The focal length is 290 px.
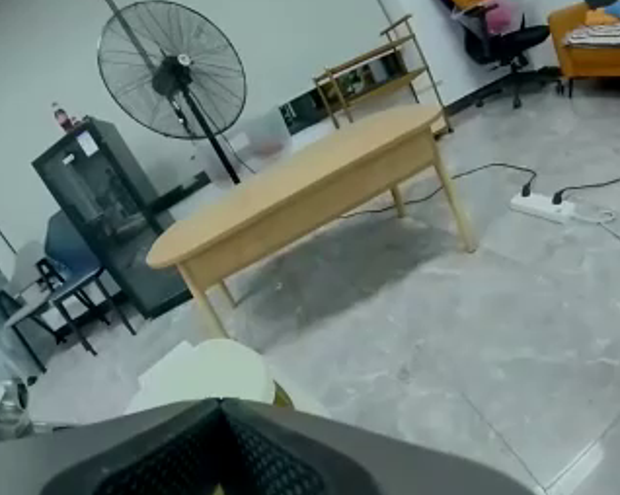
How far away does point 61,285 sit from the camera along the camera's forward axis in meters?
1.316

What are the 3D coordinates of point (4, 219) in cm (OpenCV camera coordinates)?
(-228.9, -25.9, 147.9)

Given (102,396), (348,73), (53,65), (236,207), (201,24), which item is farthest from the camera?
(348,73)

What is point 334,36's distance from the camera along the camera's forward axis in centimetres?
193.6

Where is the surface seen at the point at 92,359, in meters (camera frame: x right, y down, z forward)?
(-1.204, 0.651, 1.298)

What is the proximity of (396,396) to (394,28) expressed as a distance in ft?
7.661

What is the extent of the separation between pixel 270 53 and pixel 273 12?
302 mm

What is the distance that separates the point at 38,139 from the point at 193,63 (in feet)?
4.414

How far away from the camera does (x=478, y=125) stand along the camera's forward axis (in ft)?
6.090

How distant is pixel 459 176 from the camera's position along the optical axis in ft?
4.632

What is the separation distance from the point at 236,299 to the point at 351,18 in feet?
6.983

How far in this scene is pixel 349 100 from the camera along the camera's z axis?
1.865m

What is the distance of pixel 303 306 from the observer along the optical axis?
41.88 inches

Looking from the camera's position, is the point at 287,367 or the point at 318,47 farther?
the point at 318,47

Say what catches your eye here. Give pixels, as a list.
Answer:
- bin (215, 365)

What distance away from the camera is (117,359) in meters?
1.207

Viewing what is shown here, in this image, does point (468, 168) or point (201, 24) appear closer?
point (201, 24)

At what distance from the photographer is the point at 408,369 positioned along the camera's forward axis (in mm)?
698
